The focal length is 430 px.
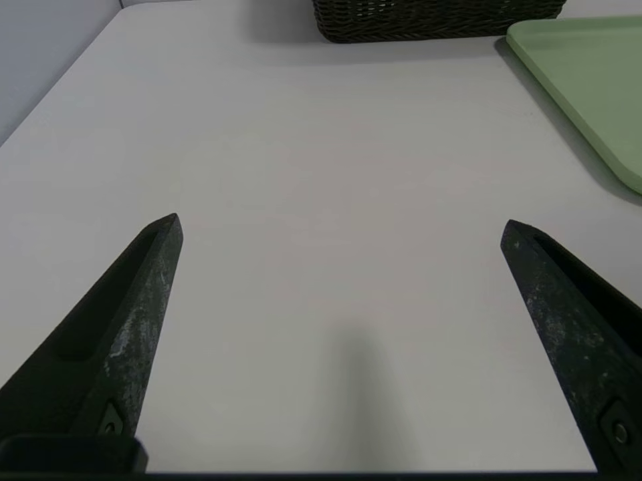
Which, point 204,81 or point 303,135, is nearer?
point 303,135

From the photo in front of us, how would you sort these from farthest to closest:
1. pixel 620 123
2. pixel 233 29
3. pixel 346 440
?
pixel 233 29, pixel 620 123, pixel 346 440

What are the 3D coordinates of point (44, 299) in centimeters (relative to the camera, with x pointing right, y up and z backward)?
(-14.3, -3.1, -21.7)

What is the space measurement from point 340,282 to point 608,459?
0.485ft

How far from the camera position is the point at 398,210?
0.26 metres

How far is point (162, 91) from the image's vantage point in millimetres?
376

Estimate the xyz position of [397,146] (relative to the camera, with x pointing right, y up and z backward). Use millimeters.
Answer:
(53, 66, -304)

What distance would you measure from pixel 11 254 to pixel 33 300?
0.04 m

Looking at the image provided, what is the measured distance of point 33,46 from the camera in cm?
37.2

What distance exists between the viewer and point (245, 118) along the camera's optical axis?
1.107 feet

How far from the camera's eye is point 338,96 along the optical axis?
35.8 cm

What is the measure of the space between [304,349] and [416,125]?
202 mm

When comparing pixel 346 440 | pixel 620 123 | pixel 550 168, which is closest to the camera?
pixel 346 440

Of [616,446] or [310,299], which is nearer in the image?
[616,446]

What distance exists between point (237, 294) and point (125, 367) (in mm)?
136

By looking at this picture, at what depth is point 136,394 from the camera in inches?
3.37

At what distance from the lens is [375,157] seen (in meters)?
0.30

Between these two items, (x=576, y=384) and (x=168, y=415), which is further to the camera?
(x=168, y=415)

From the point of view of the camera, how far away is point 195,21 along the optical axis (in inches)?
19.56

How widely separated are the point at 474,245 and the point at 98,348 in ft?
0.67

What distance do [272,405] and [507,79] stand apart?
335mm

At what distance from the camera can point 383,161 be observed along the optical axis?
0.957ft

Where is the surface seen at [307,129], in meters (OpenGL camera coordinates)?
(-0.010, 0.083, -0.323)
